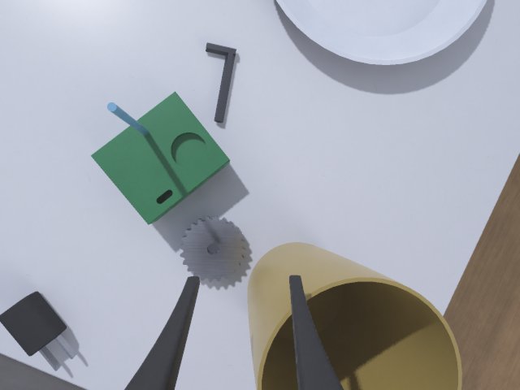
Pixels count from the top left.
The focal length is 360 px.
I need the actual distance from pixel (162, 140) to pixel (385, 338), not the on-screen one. about 0.183 m
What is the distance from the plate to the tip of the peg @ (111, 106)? about 0.070 m
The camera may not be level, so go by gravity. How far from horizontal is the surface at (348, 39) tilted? about 26°
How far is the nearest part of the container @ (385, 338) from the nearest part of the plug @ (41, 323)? about 0.124 m
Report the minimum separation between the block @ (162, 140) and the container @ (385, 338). about 0.068 m
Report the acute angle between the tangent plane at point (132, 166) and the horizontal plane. about 0°
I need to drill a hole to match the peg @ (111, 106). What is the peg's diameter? about 0.004 m
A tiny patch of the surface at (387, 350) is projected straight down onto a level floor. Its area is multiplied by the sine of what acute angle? about 2°
